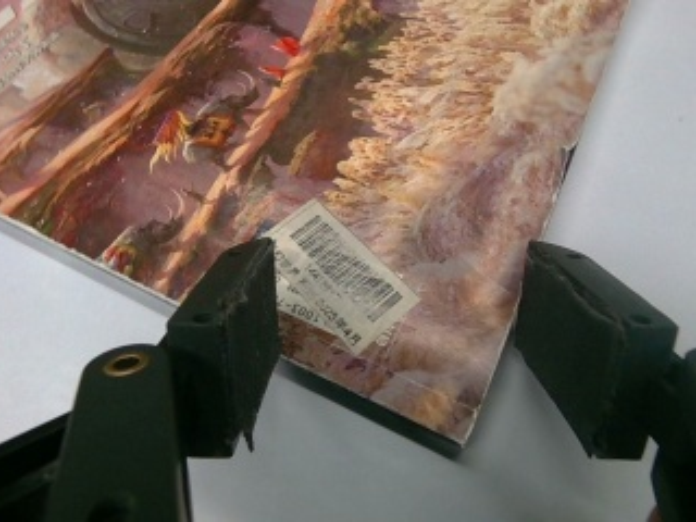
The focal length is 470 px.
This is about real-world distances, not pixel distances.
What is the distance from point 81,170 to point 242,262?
0.285ft

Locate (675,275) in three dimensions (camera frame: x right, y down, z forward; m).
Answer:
(0.078, 0.003, 0.109)

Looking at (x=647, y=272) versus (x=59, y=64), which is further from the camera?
(x=59, y=64)

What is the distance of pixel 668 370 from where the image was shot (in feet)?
0.212

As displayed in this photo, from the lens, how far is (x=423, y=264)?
0.340 ft

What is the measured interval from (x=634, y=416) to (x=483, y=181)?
0.206ft

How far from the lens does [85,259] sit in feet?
0.427

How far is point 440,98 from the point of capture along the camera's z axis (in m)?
0.132

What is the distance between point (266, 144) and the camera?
0.130 meters

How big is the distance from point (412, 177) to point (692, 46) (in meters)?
0.108

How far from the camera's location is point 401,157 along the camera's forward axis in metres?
0.122

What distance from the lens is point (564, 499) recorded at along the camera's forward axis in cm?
9.0

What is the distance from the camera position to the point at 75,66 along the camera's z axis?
162mm

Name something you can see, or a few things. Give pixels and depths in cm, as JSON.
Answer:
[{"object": "magazine", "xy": [390, 316], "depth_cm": 11.2}]

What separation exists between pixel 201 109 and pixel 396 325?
3.49 inches

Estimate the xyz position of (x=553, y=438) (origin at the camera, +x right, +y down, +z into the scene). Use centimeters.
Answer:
(4.2, 3.6, 9.6)

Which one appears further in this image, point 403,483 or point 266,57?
point 266,57

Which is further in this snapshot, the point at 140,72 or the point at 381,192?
the point at 140,72
